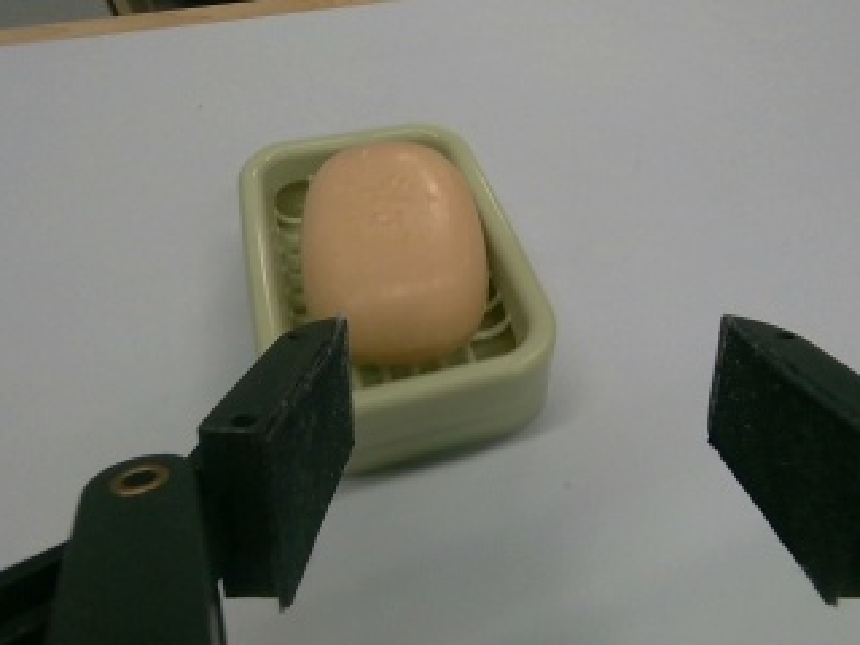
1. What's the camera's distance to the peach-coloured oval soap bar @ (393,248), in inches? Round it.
7in
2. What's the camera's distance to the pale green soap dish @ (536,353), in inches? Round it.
6in
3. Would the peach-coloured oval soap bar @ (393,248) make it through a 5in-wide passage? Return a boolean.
true
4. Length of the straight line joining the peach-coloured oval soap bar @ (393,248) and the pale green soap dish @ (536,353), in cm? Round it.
5cm
